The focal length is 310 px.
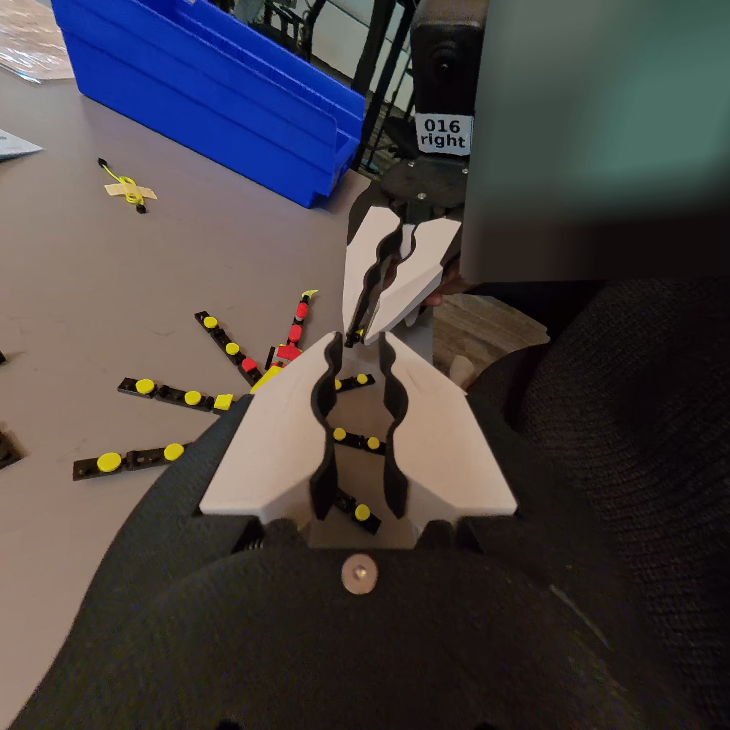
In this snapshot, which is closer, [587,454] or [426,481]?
[426,481]

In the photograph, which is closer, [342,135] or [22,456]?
[22,456]

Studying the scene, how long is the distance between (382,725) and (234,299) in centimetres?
24.9

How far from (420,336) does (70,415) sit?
0.265 meters

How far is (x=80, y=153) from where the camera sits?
27.3cm

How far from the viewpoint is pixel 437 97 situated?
187 millimetres

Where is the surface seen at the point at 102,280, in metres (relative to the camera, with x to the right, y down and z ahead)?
(-0.174, -0.056, 0.203)

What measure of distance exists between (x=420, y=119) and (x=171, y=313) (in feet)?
0.700

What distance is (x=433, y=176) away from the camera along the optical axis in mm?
219

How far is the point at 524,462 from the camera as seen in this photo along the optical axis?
74mm

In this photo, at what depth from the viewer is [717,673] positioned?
0.115 metres

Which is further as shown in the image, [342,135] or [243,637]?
[342,135]

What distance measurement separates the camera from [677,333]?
0.166 m

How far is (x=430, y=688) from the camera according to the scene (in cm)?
3.9

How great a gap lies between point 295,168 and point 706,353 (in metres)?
0.385

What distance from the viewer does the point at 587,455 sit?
185 mm

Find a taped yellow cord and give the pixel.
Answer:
[128,191]

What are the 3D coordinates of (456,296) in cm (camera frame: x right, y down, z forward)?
(64.5, -48.4, 216.1)
